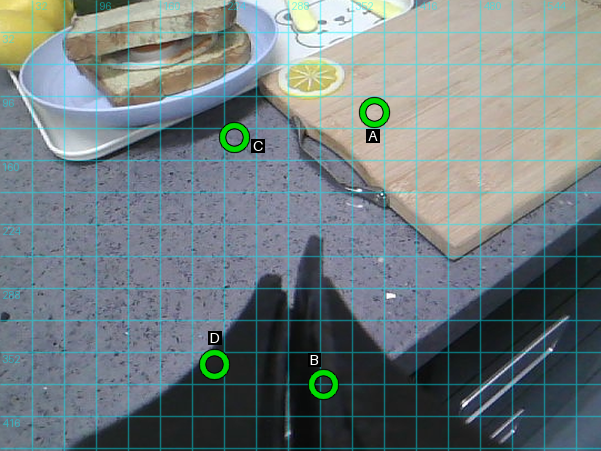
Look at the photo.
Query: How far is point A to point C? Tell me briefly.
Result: Around 11.6 cm, point to point.
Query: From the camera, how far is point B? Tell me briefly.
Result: I'd estimate 8.1 cm.
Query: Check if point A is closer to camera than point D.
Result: no
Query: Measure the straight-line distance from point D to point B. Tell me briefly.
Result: ~1.6 cm
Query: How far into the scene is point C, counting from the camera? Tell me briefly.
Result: The depth is 44.4 cm.
